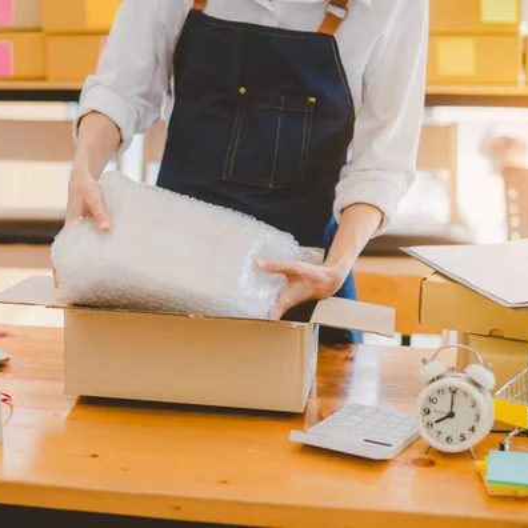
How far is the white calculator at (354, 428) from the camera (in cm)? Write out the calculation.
Edge pixels: (291, 430), (403, 450)
Actual span ≈ 14.7 cm
Span in the image = sqrt((403 - 291)^2 + (450 - 430)^2) = 114 px
Focal length ≈ 1740 px
Depth = focal length * actual span / span in the image = 1740 * 14.7 / 114 = 224.4 cm
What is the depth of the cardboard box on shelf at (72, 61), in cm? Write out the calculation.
Edge pixels: (44, 42), (105, 42)
Actual span ≈ 14.9 cm
Span in the image = 105 - 44 = 61 px
Depth = focal length * actual span / span in the image = 1740 * 14.9 / 61 = 425.0 cm
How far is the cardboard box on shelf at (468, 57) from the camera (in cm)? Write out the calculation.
Edge pixels: (427, 59), (521, 60)
Actual span ≈ 22.1 cm
Span in the image = sqrt((521 - 427)^2 + (60 - 59)^2) = 94 px
Depth = focal length * actual span / span in the image = 1740 * 22.1 / 94 = 409.1 cm
